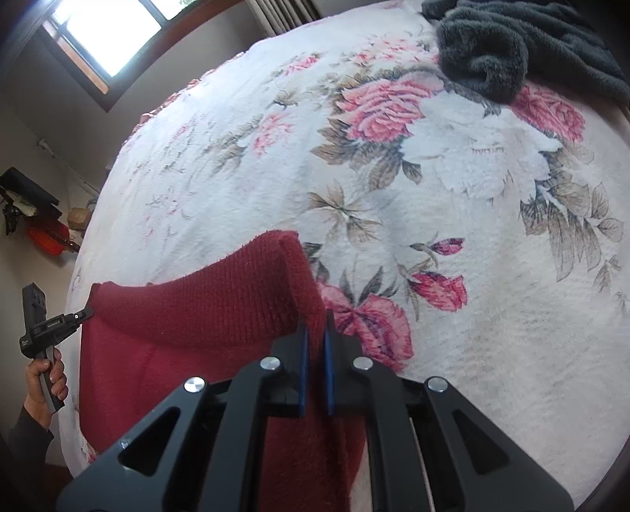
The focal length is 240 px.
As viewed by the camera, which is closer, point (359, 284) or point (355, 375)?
point (355, 375)

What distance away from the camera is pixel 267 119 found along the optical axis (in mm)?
343

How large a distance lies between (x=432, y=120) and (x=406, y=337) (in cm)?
20.6

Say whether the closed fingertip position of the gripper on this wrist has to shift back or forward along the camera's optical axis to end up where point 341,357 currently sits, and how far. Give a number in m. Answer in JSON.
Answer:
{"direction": "back", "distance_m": 0.047}

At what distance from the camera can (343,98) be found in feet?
0.90

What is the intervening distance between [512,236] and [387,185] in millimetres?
108

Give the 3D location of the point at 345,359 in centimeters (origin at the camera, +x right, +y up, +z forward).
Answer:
(1.0, -3.6, 8.2)

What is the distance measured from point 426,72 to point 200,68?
63.82 inches

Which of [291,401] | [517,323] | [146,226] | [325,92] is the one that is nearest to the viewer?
[291,401]

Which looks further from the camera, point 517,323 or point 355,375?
point 517,323

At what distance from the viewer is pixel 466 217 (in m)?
0.14

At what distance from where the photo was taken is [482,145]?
15.8cm

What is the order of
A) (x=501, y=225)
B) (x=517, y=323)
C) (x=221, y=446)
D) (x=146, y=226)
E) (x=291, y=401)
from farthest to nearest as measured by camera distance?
(x=146, y=226) → (x=501, y=225) → (x=517, y=323) → (x=291, y=401) → (x=221, y=446)

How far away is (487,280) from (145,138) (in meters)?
1.10

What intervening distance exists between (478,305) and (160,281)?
0.36 metres

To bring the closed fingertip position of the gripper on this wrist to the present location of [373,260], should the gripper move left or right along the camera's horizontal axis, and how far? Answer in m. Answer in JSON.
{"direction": "right", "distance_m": 0.038}

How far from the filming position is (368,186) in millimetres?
195

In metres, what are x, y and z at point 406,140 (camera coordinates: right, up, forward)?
(0.085, 0.113, 0.198)

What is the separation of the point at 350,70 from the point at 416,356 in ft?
1.34

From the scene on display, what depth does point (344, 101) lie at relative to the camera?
269 millimetres

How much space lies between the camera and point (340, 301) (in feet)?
0.54

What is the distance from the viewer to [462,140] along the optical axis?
0.17 meters

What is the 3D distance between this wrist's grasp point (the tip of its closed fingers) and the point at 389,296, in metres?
0.05

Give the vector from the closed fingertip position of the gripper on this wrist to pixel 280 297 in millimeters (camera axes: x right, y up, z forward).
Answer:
(-22, 14, 13)

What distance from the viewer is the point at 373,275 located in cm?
16.1

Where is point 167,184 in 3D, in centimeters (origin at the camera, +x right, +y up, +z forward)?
(-32.0, 16.1, 42.8)

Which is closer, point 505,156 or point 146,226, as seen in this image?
point 505,156
